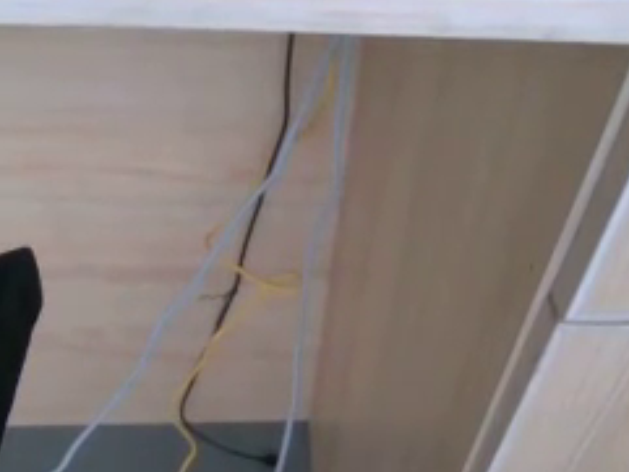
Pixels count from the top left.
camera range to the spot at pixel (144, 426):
117.5 centimetres
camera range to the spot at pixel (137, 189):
90.5 centimetres
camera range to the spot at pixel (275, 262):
97.6 centimetres
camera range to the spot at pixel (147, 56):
80.1 centimetres
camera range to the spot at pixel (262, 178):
89.7 centimetres
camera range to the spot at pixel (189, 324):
105.1 centimetres
